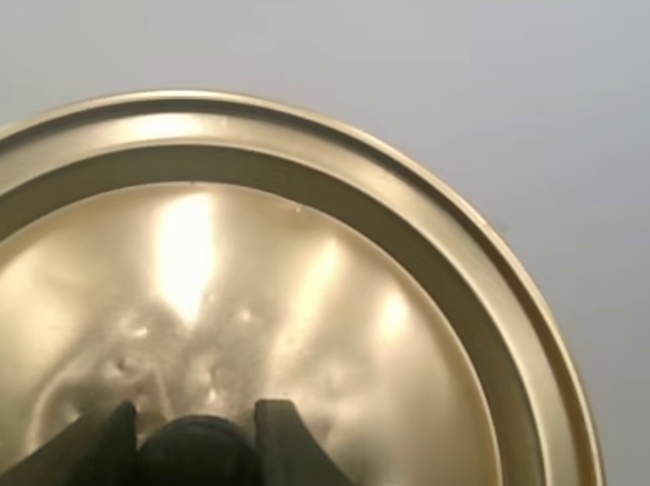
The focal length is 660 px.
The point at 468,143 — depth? 41.6 cm.
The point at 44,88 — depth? 37.4 cm.
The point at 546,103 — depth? 42.2 cm.
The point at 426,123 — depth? 41.1 cm.
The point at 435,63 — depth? 41.1 cm.
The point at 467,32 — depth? 41.3 cm.
